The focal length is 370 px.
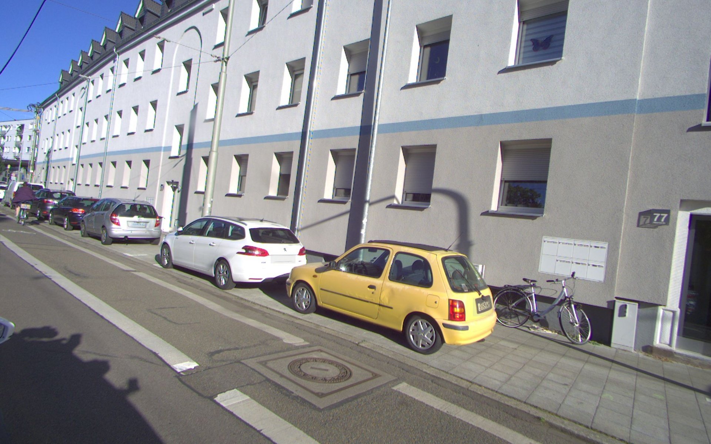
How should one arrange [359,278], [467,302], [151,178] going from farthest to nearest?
[151,178]
[359,278]
[467,302]

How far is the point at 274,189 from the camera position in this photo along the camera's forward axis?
42.3ft

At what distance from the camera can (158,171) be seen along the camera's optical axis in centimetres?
1859

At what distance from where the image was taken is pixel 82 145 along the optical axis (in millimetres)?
28282

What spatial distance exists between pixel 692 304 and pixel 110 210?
16086 millimetres

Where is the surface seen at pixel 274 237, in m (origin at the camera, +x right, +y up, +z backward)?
(-1.75, -0.12, -7.74)

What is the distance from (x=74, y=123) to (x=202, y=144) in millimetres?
23364

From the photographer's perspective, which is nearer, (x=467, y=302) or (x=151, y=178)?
(x=467, y=302)

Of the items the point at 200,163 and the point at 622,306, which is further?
the point at 200,163

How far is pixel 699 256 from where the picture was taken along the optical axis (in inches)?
279

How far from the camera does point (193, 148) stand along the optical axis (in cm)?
1644

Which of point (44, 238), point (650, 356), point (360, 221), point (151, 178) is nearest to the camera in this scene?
point (650, 356)

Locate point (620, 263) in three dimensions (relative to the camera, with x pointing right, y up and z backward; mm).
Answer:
(4665, -535, -6468)

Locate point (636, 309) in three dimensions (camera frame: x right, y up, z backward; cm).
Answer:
(474, -126, -620)

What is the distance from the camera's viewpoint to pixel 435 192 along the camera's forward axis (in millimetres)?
8745

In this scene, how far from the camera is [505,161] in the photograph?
8139 mm

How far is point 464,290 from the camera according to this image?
192 inches

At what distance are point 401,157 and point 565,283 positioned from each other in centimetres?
477

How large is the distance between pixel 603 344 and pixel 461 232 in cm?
329

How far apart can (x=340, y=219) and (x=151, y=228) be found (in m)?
7.38

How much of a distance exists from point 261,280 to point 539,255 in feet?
18.2

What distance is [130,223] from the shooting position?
12.7 m

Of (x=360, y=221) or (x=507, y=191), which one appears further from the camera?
(x=360, y=221)
